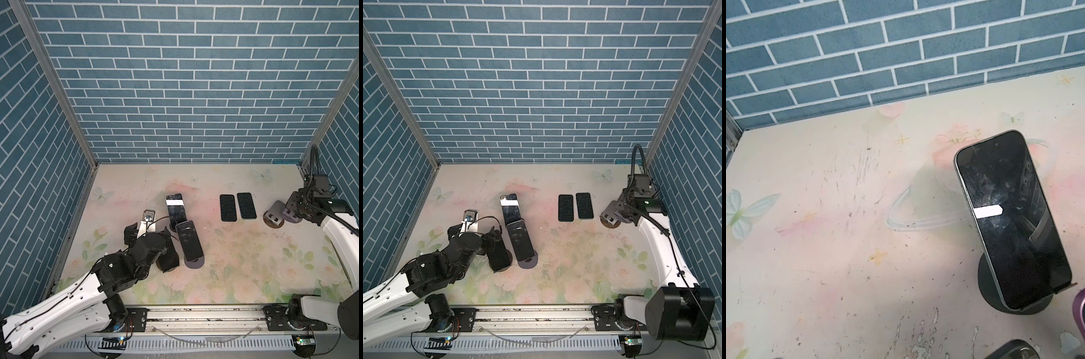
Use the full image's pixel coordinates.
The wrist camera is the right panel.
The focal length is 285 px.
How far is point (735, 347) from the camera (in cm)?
33.2
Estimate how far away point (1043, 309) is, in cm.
30.6
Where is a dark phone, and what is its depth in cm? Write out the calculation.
Location: (1010, 217)
Endpoints: (979, 232), (1048, 208)
Apparent size = √((1048 − 979)² + (232 − 208)²) = 73 px
True size ≈ 7.0 cm
Depth = focal length × true size / apparent size = 285 × 7.0 / 73 = 27.3 cm
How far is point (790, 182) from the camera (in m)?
0.488
